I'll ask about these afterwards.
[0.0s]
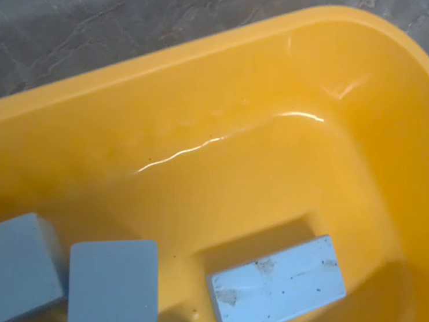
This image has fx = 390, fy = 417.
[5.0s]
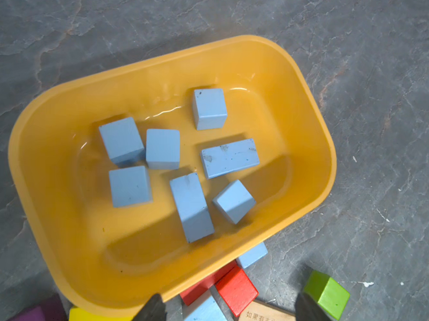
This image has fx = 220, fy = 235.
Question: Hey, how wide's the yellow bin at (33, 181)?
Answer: Just about 16.5 cm.

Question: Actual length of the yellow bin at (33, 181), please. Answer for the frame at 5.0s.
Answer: 24.6 cm or so.

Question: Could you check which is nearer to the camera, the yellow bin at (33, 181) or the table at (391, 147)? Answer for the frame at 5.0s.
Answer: The closer one is the yellow bin.

